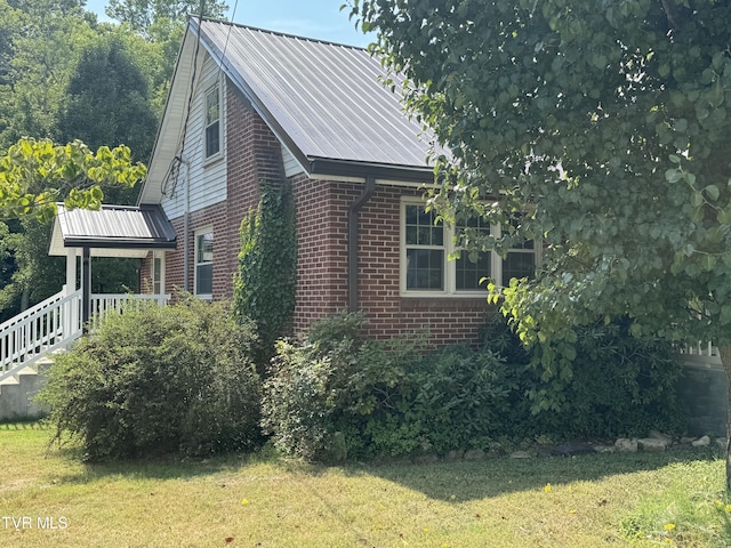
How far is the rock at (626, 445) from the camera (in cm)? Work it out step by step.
Edge pixels: (614, 445), (638, 445)
Real size ≈ 28.6 cm
Size in the image = 638 - 614 = 24 px
Focal length ≈ 670 px
Depth = focal length · real size / size in the image = 670 · 28.6 / 24 = 798.4 cm
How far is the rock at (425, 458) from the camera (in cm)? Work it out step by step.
Edge pixels: (413, 461), (437, 457)
Real size ≈ 28.7 cm
Size in the image = √((437 - 413)² + (461 - 457)²) = 24 px
Depth = focal length · real size / size in the image = 670 · 28.7 / 24 = 801.2 cm
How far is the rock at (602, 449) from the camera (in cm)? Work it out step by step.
Edge pixels: (593, 449), (615, 449)
Real size ≈ 25.7 cm
Size in the image = 615 - 593 = 22 px
Depth = focal length · real size / size in the image = 670 · 25.7 / 22 = 782.7 cm
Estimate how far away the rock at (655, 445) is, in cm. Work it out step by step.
Edge pixels: (637, 444), (668, 444)
Real size ≈ 37.2 cm
Size in the image = 668 - 637 = 31 px
Depth = focal length · real size / size in the image = 670 · 37.2 / 31 = 804.0 cm
